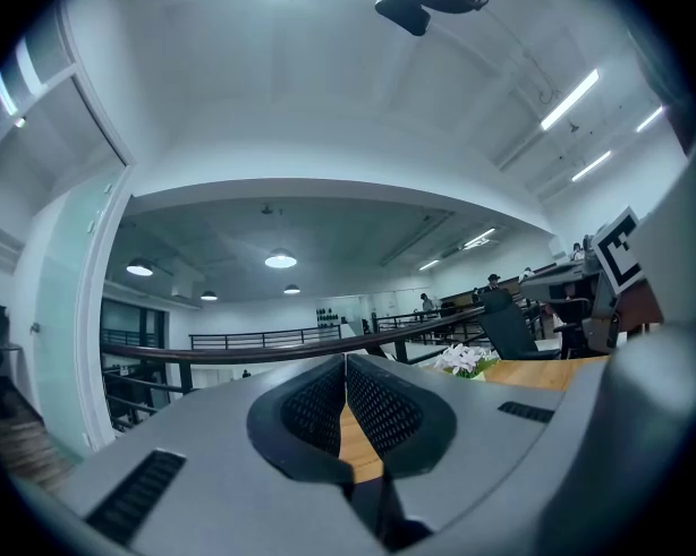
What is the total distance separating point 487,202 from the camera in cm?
187.5

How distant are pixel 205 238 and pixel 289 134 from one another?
3254 mm

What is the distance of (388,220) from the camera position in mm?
3842

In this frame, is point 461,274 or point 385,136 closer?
point 385,136

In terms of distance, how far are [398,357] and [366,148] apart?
1925 mm

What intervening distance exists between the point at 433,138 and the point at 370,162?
60.17 inches

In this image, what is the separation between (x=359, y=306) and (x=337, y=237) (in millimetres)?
3116

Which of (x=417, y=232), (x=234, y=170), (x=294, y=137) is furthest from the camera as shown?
(x=417, y=232)

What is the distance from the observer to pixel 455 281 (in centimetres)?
553.5

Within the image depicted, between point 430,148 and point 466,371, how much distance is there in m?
2.56

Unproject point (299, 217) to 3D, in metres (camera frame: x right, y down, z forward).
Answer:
(-0.980, -1.221, 3.267)

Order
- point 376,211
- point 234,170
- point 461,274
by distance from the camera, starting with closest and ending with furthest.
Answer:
1. point 234,170
2. point 376,211
3. point 461,274

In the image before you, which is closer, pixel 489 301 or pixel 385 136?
pixel 489 301

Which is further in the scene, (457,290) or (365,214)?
(457,290)

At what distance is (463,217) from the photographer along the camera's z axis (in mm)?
3841

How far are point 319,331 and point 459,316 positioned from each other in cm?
538.9

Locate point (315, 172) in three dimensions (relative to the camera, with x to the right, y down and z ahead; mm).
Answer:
(-267, -874, 1254)

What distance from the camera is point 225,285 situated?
4742 mm

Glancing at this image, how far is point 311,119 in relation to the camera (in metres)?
1.43

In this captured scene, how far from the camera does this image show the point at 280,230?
349.5cm

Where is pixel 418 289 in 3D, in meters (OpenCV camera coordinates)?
(2.656, 0.440, 6.147)

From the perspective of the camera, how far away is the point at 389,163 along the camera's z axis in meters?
1.51

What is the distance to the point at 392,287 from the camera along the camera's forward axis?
609.1cm
